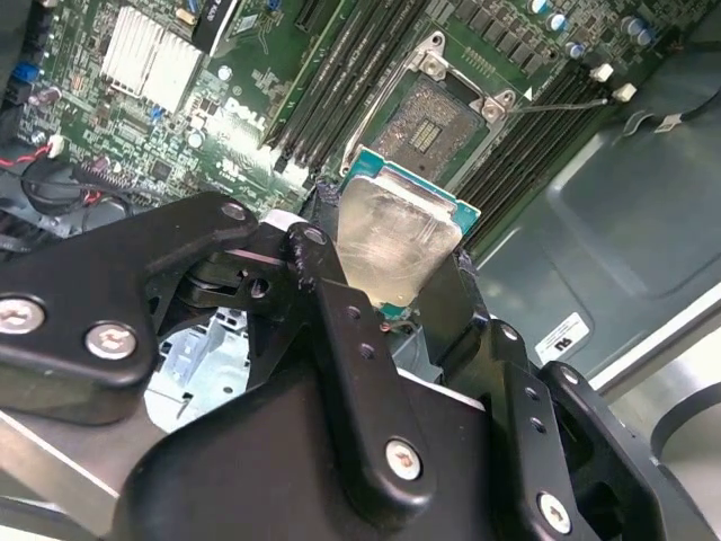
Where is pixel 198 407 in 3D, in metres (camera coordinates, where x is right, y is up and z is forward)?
(-0.107, -0.093, 0.298)

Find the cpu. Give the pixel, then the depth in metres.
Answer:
(397, 239), 0.146 metres

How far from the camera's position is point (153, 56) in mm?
248

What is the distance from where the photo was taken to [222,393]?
0.291m

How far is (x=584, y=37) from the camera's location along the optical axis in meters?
0.251

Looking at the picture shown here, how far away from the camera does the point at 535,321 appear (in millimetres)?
256

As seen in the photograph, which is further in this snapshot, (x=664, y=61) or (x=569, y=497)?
(x=664, y=61)

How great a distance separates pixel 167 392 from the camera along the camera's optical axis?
29.3 centimetres

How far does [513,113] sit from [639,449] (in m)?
0.228

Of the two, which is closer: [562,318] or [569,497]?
[569,497]

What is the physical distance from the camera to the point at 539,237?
0.288 metres

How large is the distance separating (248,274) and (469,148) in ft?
0.727

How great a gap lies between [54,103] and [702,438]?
0.475 metres

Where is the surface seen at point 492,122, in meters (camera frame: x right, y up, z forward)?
(0.083, 0.090, 0.274)

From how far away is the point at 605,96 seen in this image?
0.262 meters

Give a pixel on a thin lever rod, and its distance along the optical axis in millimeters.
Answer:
[552, 107], 273 millimeters

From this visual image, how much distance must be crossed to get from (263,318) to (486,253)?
0.817 feet

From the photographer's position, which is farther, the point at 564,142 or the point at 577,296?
the point at 564,142

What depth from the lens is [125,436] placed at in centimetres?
6.0
